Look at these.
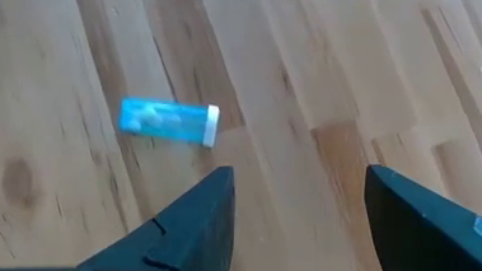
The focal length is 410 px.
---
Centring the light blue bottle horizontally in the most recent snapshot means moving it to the right.
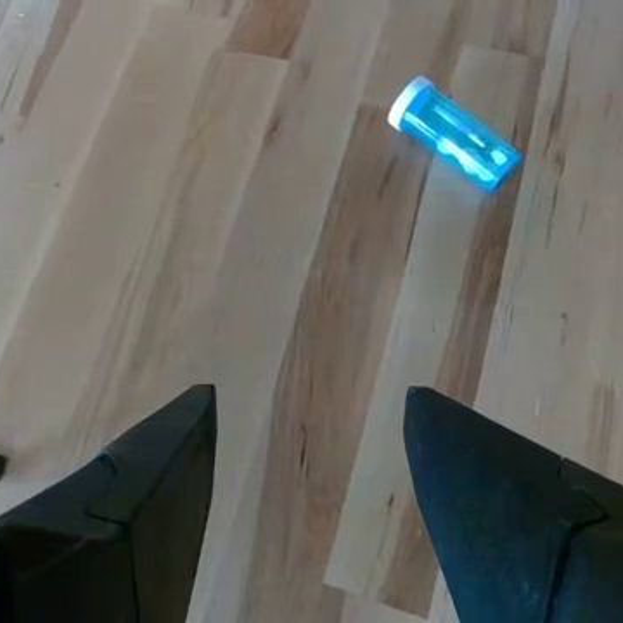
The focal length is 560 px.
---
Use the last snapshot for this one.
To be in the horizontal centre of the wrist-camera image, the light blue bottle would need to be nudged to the left.
